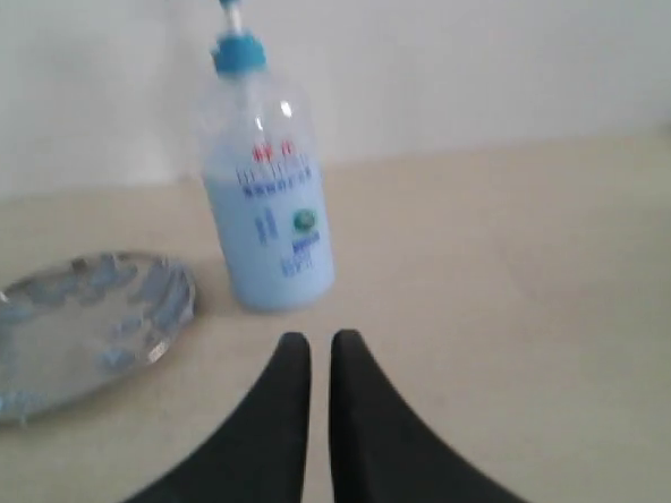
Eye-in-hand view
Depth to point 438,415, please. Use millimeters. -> 344 mm.
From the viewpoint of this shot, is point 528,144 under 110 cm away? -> Yes.
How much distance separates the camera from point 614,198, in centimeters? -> 53.9 cm.
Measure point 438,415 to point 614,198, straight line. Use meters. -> 0.319 m.
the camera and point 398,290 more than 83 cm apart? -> No.
